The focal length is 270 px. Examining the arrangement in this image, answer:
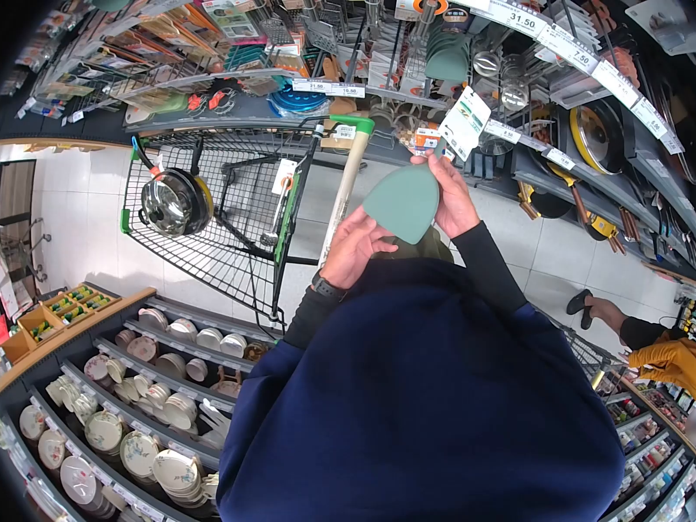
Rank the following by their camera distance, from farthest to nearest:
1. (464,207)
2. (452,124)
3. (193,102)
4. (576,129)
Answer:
(193,102)
(576,129)
(452,124)
(464,207)

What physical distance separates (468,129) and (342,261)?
1.085ft

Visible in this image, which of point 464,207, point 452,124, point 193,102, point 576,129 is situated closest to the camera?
point 464,207

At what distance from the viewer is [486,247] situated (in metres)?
0.360

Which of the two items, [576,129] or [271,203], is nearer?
[576,129]

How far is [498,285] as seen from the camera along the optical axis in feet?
1.151

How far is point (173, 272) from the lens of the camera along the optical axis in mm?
1691

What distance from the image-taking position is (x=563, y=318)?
1.600 metres

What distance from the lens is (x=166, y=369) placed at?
3.986 ft

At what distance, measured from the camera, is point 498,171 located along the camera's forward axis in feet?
4.191

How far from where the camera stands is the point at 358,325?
351 millimetres

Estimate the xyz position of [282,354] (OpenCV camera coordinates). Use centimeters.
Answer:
(-11.2, 15.4, 42.2)

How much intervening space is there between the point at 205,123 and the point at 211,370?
1277 mm

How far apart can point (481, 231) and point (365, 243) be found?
7.16 inches

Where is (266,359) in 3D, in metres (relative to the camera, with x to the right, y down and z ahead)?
(-0.144, 0.168, 0.427)

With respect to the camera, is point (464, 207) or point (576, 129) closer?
point (464, 207)

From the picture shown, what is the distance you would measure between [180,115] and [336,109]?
2.585 feet

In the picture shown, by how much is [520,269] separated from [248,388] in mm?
1786

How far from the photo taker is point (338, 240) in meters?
0.400

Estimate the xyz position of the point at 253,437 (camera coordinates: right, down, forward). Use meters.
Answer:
(-0.112, 0.197, 0.242)

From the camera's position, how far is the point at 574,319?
1646 mm

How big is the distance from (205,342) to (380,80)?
1735 mm
